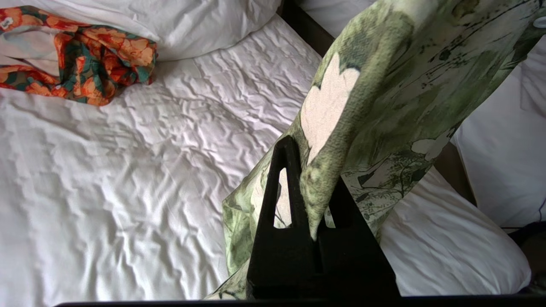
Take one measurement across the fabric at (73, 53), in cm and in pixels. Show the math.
Real span ≈ 20.6 cm
Opposite edges: (65, 98), (80, 22)
Span in the image = √((80 − 65)² + (98 − 22)²) = 77 px
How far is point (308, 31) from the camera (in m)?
1.869
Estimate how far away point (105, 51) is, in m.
0.702
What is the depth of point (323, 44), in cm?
179.4
